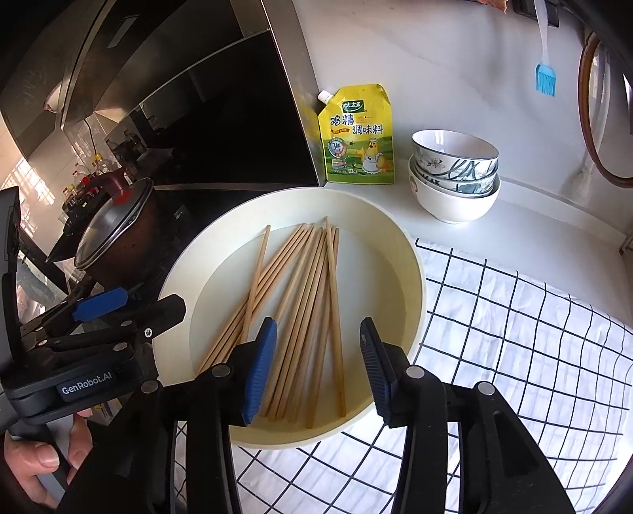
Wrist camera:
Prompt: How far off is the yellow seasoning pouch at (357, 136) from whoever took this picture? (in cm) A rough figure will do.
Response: ~35cm

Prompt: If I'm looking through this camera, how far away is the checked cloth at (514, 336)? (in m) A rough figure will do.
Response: ~0.20m

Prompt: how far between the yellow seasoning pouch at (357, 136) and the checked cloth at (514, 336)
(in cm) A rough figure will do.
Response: ~37cm

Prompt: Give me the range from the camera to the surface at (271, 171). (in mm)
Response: ~423mm

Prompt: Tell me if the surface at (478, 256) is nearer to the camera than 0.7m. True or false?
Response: True

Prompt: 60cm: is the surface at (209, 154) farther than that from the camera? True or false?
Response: False

